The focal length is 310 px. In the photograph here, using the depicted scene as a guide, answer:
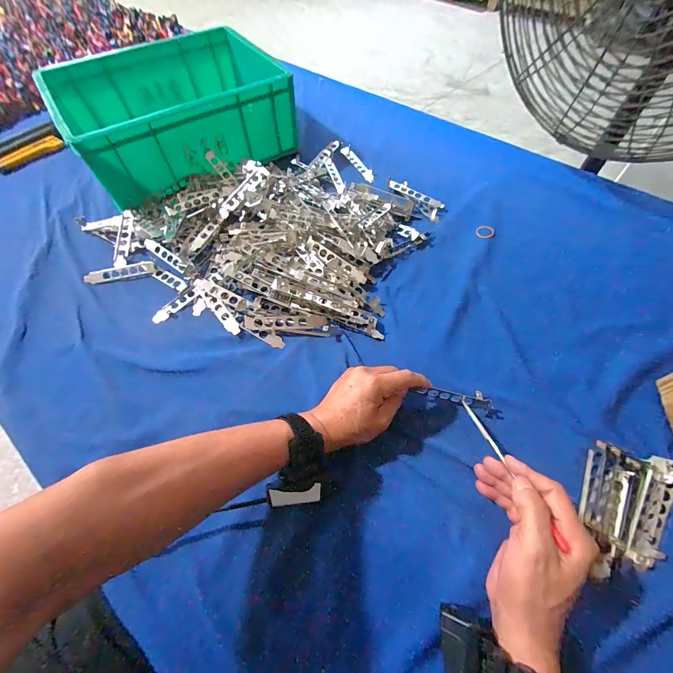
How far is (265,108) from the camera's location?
1.971ft

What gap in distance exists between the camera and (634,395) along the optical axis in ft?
1.304

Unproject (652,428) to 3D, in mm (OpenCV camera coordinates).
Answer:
(385, 112, 377)

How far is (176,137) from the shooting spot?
55.4cm

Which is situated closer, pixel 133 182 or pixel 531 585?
pixel 531 585

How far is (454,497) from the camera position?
0.343 meters

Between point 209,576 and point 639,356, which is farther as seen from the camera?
point 639,356

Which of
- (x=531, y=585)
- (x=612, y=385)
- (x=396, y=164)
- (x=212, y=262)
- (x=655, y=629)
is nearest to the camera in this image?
(x=531, y=585)

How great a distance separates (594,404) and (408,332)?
0.246 m

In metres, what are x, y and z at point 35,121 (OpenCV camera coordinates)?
(-0.741, -0.528, 0.763)

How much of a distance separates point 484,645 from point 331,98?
1099mm

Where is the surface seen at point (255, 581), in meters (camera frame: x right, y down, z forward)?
(-0.084, 0.253, 0.321)

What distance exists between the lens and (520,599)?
24.7 cm

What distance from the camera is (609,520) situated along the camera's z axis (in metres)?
0.325

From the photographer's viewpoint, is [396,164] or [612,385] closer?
[612,385]

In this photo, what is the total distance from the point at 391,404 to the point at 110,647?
1.233 feet

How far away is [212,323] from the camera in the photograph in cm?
46.6

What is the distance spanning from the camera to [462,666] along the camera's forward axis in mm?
241

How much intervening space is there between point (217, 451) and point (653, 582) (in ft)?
1.429

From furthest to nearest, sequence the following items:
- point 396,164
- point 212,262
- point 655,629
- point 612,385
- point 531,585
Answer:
1. point 396,164
2. point 212,262
3. point 612,385
4. point 655,629
5. point 531,585

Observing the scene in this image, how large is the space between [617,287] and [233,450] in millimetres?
604

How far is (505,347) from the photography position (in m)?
0.439

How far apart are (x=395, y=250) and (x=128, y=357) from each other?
45.1 cm
